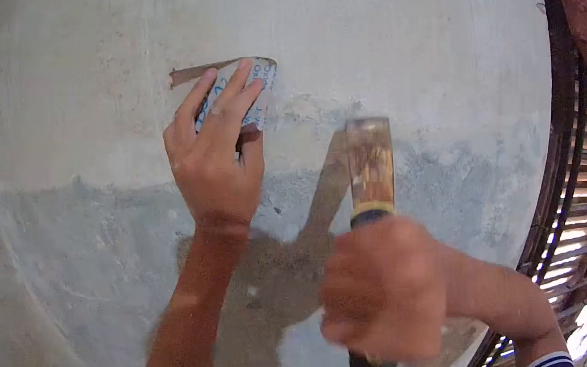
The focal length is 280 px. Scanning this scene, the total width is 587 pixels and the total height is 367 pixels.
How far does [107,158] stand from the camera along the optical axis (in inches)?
10.39

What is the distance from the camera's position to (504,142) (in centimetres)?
23.6

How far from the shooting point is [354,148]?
8.22 inches

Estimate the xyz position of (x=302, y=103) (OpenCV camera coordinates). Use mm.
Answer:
(8, -72, 240)

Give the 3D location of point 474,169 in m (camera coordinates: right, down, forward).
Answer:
(0.195, -0.020, 0.250)

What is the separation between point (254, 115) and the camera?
22.3 centimetres

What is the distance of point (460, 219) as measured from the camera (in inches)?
10.65

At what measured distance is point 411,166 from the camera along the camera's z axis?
254 millimetres

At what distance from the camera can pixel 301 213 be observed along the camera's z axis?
27.5 centimetres

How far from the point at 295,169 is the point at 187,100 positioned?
118 mm

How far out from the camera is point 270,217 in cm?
27.9

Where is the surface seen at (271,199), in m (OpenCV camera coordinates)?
(-0.022, 0.016, 0.273)

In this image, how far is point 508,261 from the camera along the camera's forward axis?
28.8cm
